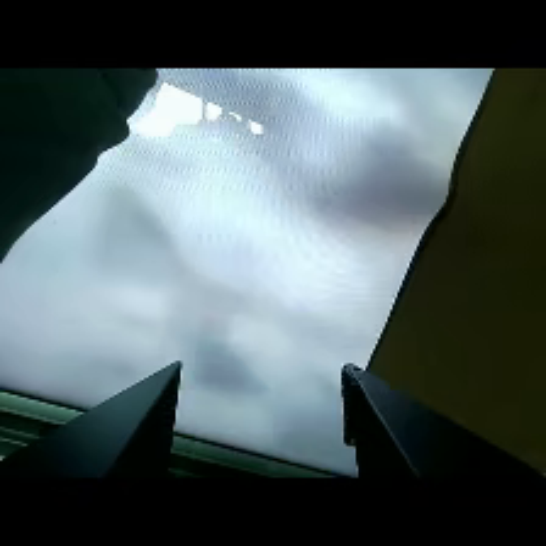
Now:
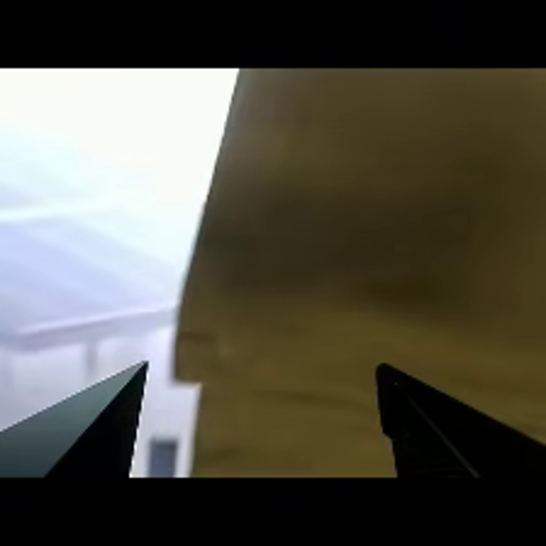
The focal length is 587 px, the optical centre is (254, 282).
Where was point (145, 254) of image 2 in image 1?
out of view
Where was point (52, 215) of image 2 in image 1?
out of view
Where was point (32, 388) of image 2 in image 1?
out of view
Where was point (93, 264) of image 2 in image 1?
out of view
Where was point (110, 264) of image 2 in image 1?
out of view
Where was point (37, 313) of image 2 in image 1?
out of view
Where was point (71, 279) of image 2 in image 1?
out of view
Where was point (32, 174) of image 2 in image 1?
out of view
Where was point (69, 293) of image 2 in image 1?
out of view
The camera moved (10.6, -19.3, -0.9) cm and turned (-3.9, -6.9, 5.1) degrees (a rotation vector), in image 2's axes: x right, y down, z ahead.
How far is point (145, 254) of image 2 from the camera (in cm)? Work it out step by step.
Same point in image 1: out of view, so can't triangulate
Depth by eye: about 22.3 cm
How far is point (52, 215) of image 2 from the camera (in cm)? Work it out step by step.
Same point in image 1: out of view, so can't triangulate
Depth by eye: about 21.7 cm
